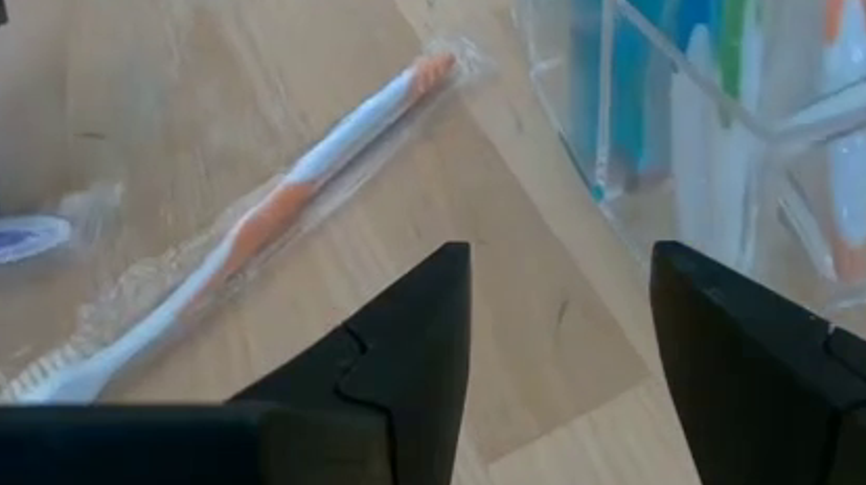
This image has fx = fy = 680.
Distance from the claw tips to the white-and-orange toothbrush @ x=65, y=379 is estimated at 142 millimetres.
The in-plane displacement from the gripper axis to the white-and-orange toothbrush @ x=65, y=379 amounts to 121 millimetres left and 59 millimetres down.
